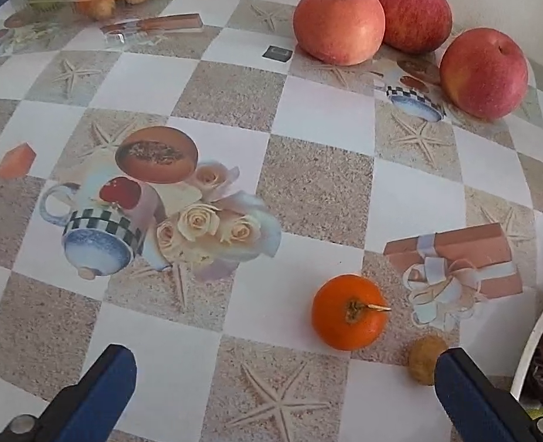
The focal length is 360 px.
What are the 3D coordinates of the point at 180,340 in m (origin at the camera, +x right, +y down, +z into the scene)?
(-0.044, 0.057, 0.162)

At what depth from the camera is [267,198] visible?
0.655ft

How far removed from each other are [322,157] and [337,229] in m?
0.045

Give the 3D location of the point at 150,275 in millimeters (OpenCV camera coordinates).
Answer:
(-62, 27, 175)

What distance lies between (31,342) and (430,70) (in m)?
0.357

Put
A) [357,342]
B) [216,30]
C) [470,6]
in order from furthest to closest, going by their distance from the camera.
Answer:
[470,6] > [216,30] > [357,342]

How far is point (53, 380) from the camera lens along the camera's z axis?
143mm

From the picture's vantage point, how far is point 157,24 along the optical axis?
26.8 centimetres

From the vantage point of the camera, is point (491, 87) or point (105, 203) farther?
point (491, 87)

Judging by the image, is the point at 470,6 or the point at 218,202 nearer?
the point at 218,202

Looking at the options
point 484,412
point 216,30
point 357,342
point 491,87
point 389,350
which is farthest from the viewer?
point 216,30

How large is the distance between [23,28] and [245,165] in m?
0.303

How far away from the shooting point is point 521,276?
191mm

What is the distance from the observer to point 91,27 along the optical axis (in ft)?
0.861

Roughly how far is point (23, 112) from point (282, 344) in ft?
0.786

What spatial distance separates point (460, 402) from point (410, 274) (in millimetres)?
112

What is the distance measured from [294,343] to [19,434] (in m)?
0.132

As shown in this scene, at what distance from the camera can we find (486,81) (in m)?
0.220

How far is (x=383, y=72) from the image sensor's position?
0.266m

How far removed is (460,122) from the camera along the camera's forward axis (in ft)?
0.811

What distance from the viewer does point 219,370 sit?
0.158 m

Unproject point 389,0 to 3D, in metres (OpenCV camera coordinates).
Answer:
(0.096, -0.186, 0.249)

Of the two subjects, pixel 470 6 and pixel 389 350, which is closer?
pixel 389 350
